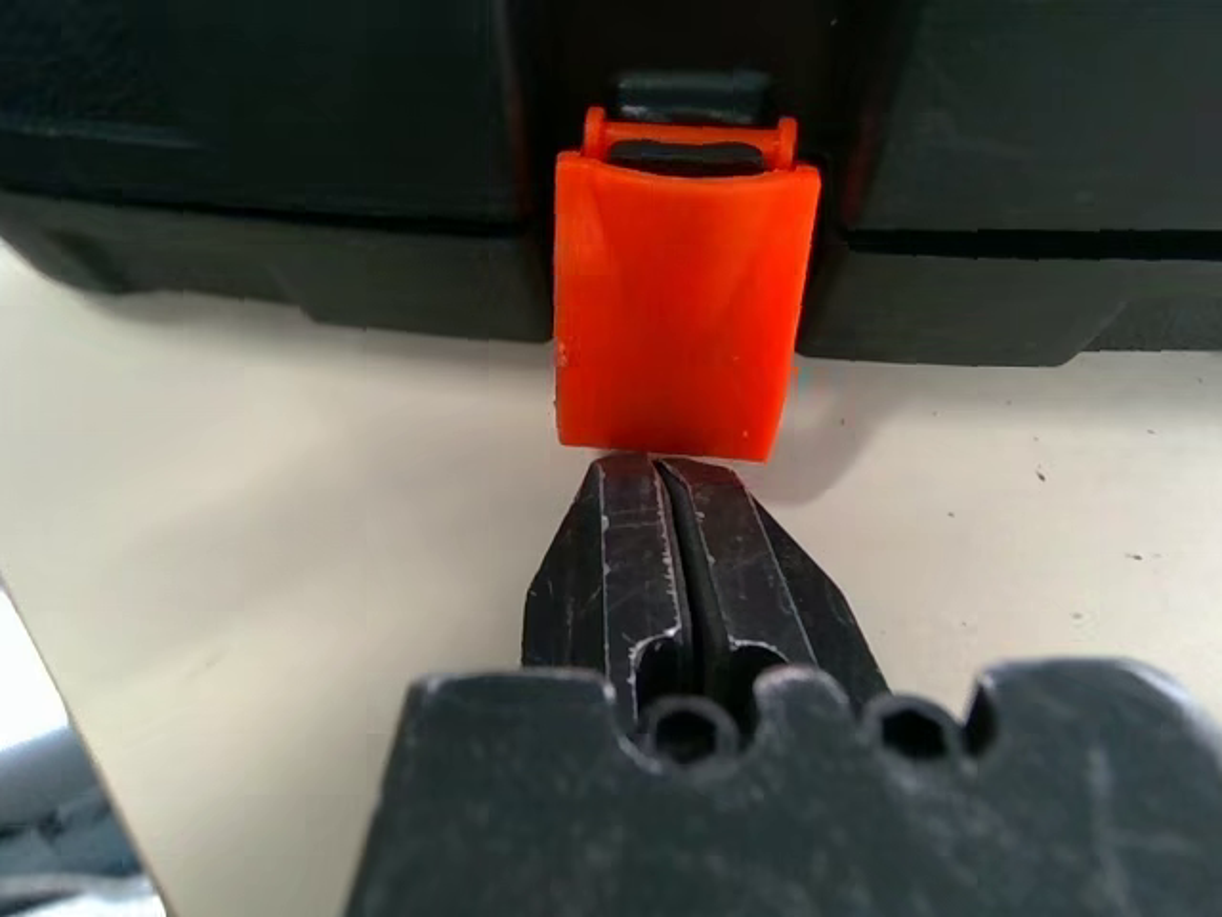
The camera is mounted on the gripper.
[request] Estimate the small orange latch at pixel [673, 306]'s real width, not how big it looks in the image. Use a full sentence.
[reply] The small orange latch at pixel [673, 306] measures 2.6 cm across.
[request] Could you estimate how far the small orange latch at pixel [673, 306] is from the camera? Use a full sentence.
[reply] Along the camera's viewing axis, the small orange latch at pixel [673, 306] is 7.9 cm out.
